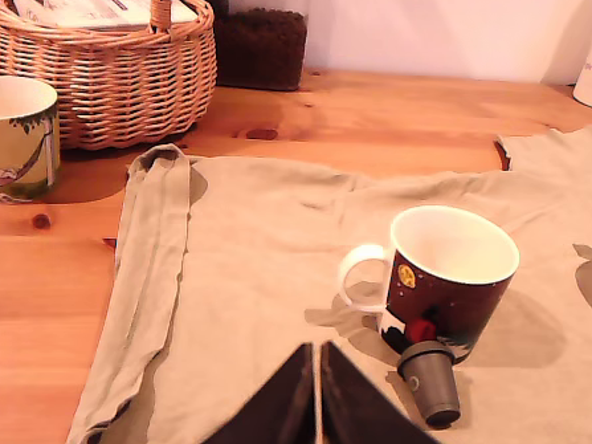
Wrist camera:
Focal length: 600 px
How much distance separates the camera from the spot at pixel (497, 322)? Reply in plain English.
That's 438mm.
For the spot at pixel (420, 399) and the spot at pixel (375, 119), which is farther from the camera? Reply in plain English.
I'd go with the spot at pixel (375, 119).
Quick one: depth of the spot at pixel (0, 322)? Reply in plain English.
It's about 384mm away.
